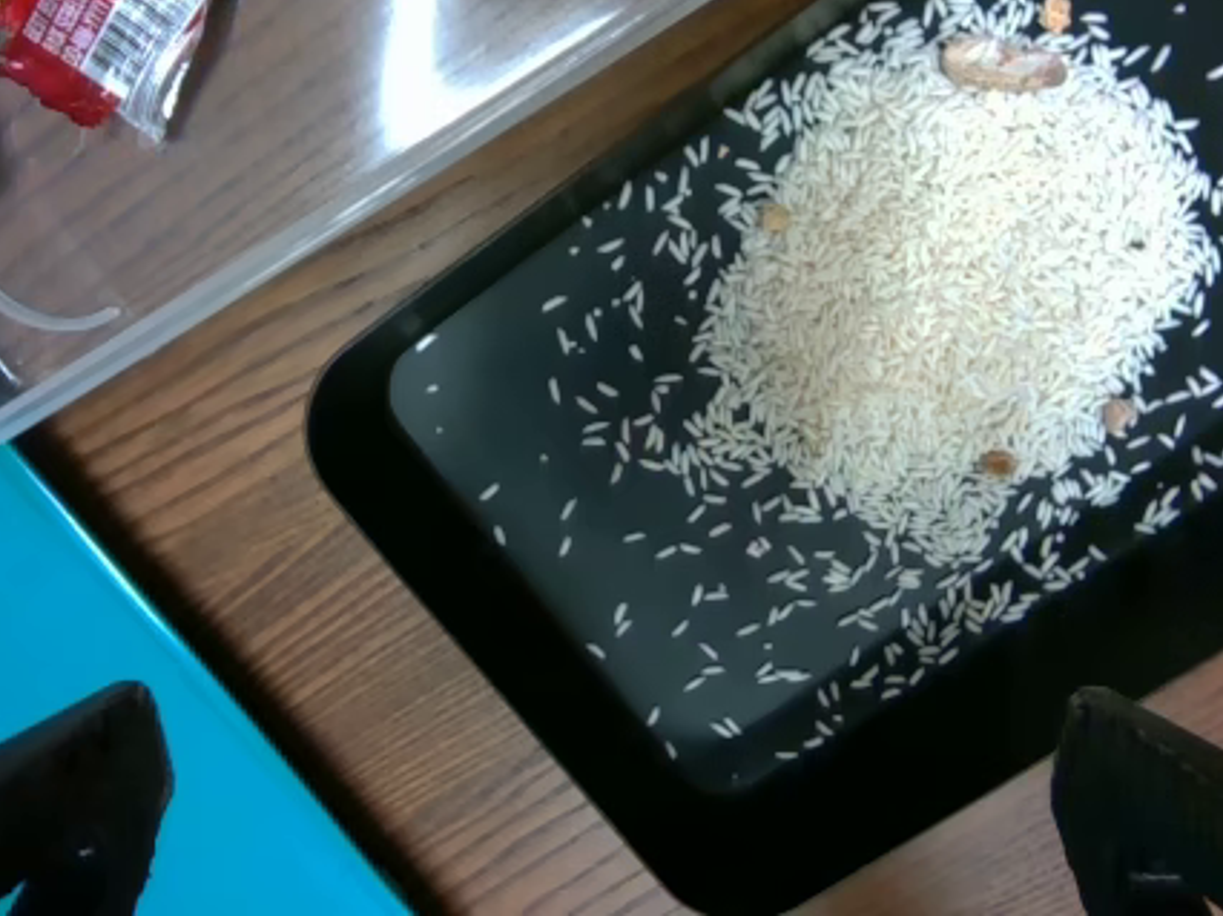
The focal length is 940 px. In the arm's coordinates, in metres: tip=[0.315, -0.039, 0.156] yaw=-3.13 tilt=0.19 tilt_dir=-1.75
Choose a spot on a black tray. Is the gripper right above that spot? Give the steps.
Black tray: pixel (750, 825)
Where the gripper would land: (587, 383)
Gap right in the image ≈ 0.047 m
Gap up in the image ≈ -0.132 m
Image right, in the arm's axes = (cos(yaw), sin(yaw)) = (cos(-3.13), sin(-3.13)) = (-1.000, -0.012)
Image up, in the arm's axes = (-sin(yaw), cos(yaw)) = (0.012, -1.000)
Move = gap right * image right + gap up * image up = 0.047 * (-1.000, -0.012) + (-0.132) * (0.012, -1.000) = (-0.049, 0.131) m
New position = tip + move = (0.315, -0.039) + (-0.049, 0.131) = (0.266, 0.092) m
Distance to move = sqrt((-0.049)^2 + 0.131^2) = 0.140 m
Lined up (within 0.02 m)? 0.140 >= 0.02, so no
